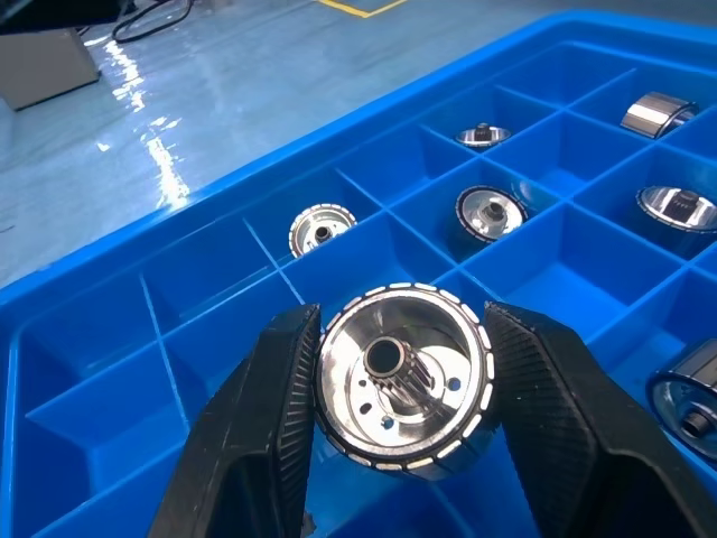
Prompt: Checking: how far is the metal rollers at <402, 383> from my camera right now, in inches?
Response: Roughly 3.4 in.

Prompt: Is the gap between the camera and pixel <148, 233> smaller than 4 in? True or false?
Response: False.

Prompt: What distance is pixel <104, 178> from the camera at, in inches?
Response: Roughly 15.3 in.

